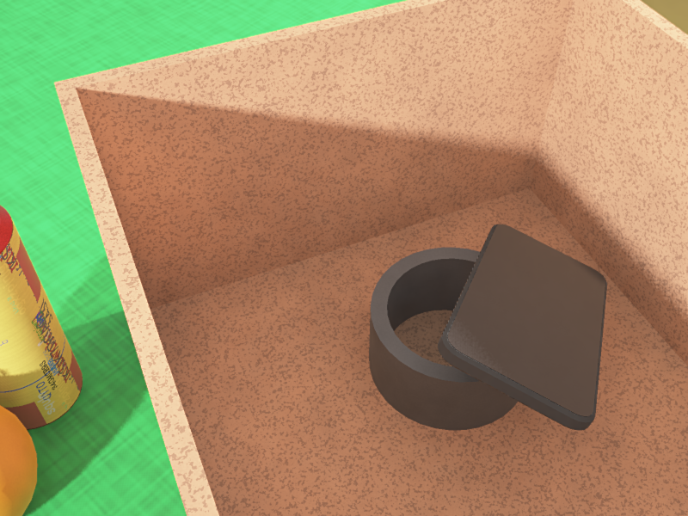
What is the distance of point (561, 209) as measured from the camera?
0.527 m

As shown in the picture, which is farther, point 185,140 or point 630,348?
point 630,348

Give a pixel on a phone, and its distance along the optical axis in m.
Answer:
(531, 327), 0.376 m

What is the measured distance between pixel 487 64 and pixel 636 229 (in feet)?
0.436

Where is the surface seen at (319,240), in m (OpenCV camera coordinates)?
(-0.016, -0.012, 0.503)

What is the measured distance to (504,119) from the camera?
49.6 cm

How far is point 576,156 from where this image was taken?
49.2 centimetres

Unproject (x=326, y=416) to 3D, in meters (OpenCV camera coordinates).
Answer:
(-0.010, 0.089, 0.430)

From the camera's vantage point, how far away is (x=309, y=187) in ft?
1.530

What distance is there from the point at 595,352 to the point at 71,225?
0.360m

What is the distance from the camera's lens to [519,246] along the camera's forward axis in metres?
0.447

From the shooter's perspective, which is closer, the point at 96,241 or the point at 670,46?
the point at 670,46

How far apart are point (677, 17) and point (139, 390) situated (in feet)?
6.240

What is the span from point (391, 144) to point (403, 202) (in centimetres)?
5.5

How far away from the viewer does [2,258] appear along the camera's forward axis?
0.345 meters

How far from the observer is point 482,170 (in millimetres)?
522

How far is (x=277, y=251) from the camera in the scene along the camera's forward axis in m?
0.494
